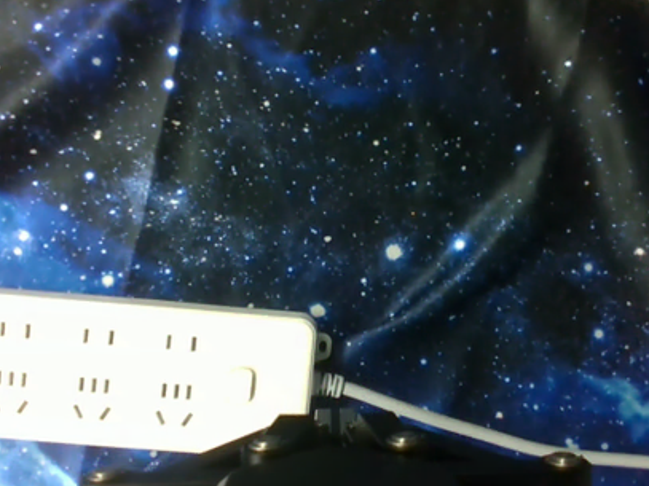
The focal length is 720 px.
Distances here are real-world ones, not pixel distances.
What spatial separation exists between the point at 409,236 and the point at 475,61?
4.13 inches

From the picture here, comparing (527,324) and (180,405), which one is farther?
(527,324)

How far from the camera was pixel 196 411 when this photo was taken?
1.225 feet

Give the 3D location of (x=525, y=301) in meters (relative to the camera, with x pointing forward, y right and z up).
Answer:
(0.404, 0.114, -0.033)

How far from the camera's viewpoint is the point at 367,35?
1.299 ft

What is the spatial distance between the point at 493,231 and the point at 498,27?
11.4cm

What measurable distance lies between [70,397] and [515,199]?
0.259m

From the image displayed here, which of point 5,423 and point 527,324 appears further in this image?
point 527,324

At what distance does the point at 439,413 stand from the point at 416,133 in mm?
158

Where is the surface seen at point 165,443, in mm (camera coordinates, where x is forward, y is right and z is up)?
(374, -81, -102)

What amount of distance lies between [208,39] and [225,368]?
178 mm

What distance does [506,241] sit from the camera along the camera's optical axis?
1.317 ft

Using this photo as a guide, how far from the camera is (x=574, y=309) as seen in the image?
40.6cm

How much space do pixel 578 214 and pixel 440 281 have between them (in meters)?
0.086

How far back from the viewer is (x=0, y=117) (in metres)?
0.390

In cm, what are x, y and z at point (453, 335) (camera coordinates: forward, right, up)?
(40.4, 7.3, -5.2)

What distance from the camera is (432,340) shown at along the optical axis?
40.4 centimetres

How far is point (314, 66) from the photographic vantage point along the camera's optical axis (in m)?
0.396

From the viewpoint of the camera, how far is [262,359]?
375 mm

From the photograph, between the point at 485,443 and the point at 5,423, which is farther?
the point at 485,443

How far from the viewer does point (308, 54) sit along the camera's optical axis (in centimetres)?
39.6
